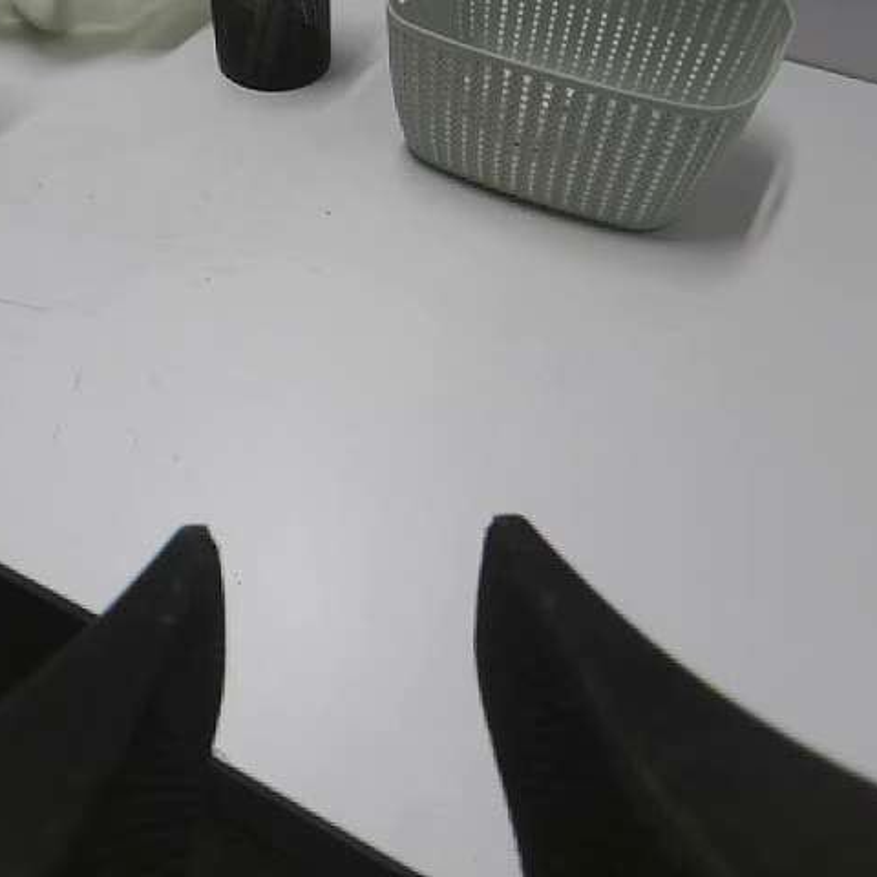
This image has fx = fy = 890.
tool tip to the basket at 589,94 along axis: 377 millimeters
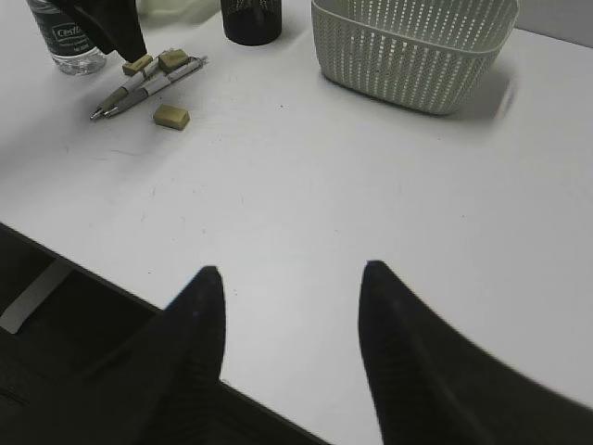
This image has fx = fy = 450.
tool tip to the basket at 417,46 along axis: 367 millimeters
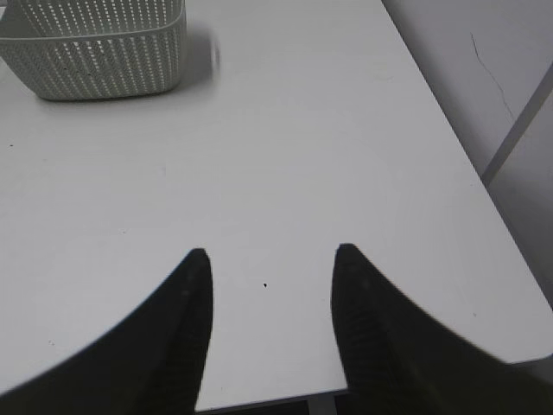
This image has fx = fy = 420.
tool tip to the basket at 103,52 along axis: 377 millimeters
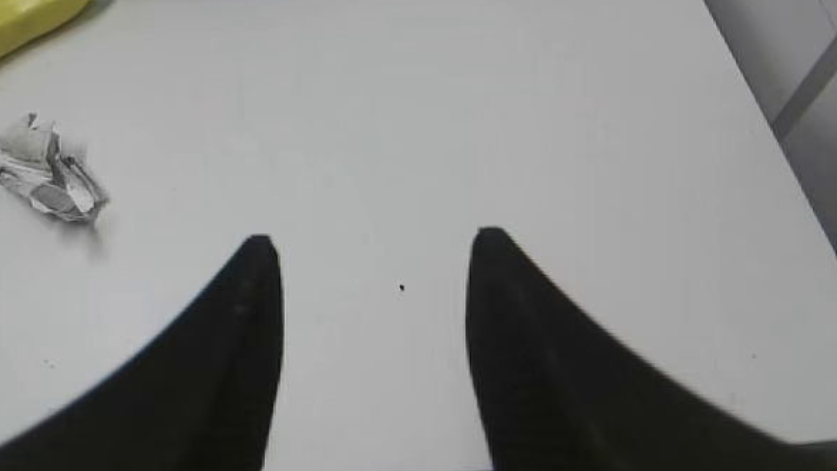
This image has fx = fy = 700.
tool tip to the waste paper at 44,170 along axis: 261 millimeters
